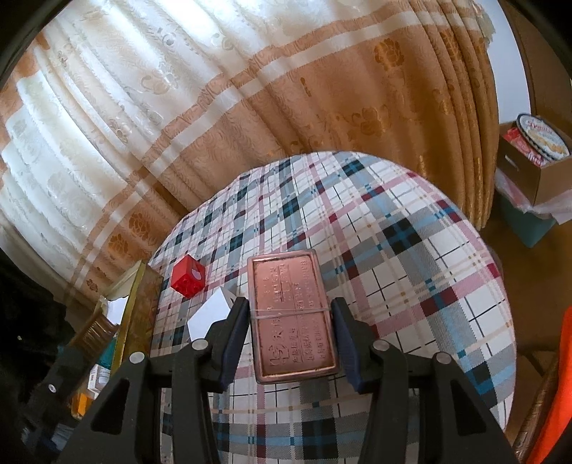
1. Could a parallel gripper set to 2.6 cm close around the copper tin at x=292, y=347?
No
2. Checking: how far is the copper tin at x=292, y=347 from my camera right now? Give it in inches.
Roughly 3.8 in from the viewpoint.
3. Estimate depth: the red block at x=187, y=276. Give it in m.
Estimated at 0.231 m.
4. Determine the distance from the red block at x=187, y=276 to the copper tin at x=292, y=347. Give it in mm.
Best guess: 178 mm.
